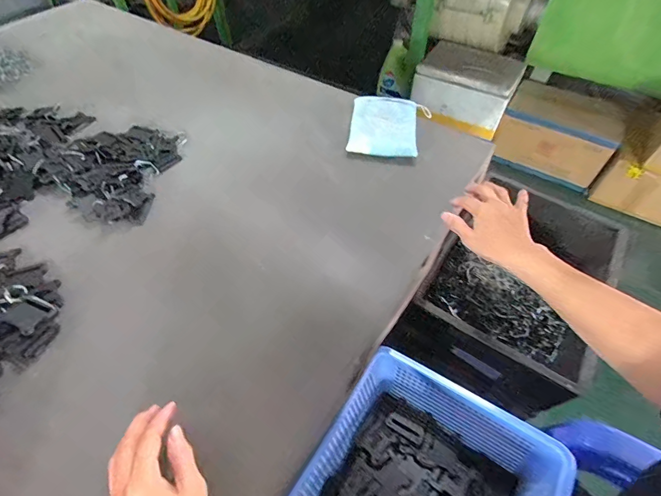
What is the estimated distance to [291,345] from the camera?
1.763 ft

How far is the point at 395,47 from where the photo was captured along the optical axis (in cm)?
180.5

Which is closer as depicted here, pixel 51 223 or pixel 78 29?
pixel 51 223

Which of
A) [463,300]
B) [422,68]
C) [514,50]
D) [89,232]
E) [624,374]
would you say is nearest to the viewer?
[624,374]

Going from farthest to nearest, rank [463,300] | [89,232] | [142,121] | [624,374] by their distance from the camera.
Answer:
[142,121], [463,300], [89,232], [624,374]

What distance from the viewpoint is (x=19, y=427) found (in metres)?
0.373

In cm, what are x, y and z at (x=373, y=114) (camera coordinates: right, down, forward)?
(7.8, -24.4, 66.8)

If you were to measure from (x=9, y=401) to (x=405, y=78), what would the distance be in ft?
6.658

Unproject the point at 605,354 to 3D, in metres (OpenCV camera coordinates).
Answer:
(0.292, 0.113, 0.387)

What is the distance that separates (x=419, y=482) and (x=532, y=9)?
6.339 feet

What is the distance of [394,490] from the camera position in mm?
432

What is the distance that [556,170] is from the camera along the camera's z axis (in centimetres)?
158.4

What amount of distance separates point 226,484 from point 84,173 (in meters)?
0.509

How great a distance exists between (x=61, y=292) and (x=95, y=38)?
75.0 cm

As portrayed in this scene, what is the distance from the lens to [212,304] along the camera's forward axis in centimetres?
52.1

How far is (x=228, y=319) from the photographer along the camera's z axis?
1.722 ft

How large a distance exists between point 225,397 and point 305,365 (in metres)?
0.116

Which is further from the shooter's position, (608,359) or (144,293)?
(144,293)

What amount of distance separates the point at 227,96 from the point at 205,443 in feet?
2.361

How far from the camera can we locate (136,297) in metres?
0.490

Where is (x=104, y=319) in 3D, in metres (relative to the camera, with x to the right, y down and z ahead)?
(-0.288, 0.091, 0.464)

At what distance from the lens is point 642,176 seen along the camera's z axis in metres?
1.431
